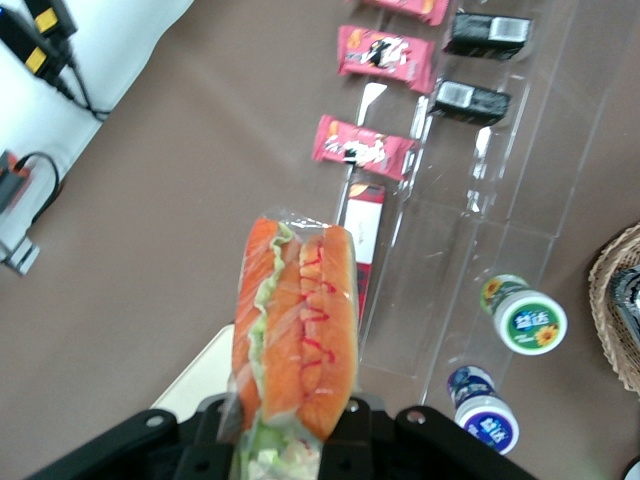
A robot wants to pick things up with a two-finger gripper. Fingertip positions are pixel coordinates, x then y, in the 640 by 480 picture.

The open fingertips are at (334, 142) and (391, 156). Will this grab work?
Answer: No

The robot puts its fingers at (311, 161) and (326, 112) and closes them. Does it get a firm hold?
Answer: No

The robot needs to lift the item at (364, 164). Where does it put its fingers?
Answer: [[356, 174], [370, 123]]

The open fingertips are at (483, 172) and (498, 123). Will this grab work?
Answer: No

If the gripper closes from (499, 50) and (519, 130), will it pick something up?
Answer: No

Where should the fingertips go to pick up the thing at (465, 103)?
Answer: [[458, 130], [473, 79]]

